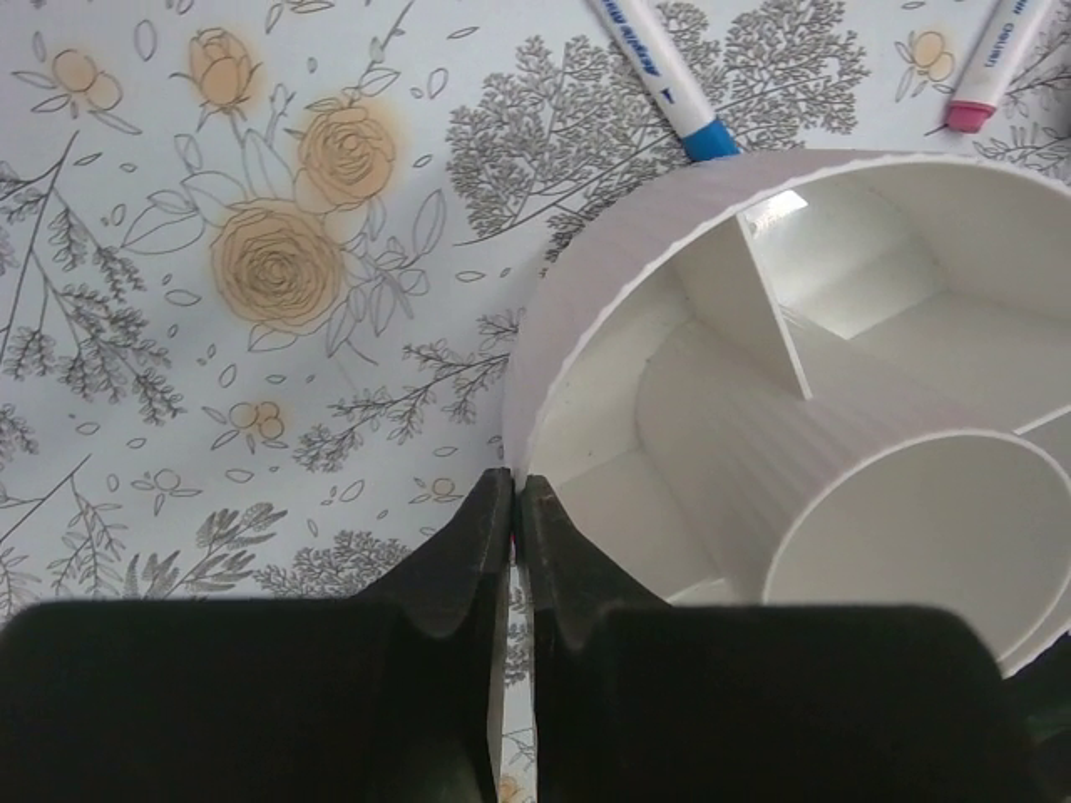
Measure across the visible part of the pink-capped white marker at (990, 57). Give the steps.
Physical size: about 1.3 cm
Opposite edges: (975, 50), (1015, 70)
Size in the image = sqrt((1015 - 975)^2 + (70 - 50)^2) = 45 px
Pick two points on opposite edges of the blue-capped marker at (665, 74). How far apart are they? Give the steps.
Physical size: about 1.3 cm
Opposite edges: (646, 87), (685, 62)
Size in the image = sqrt((685 - 646)^2 + (87 - 62)^2) = 46 px
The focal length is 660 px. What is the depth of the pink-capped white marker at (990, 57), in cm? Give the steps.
Depth = focal length * physical size / size in the image = 660 * 1.3 / 45 = 19.1 cm
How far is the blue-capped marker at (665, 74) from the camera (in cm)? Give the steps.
Depth = focal length * physical size / size in the image = 660 * 1.3 / 46 = 18.7 cm
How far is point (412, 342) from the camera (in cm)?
21.6
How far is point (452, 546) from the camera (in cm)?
9.8
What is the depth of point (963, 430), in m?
0.11
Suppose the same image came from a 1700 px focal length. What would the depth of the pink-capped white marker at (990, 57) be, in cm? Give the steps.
Depth = focal length * physical size / size in the image = 1700 * 1.3 / 45 = 49.1 cm
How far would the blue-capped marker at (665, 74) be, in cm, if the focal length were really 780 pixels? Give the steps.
Depth = focal length * physical size / size in the image = 780 * 1.3 / 46 = 22.0 cm
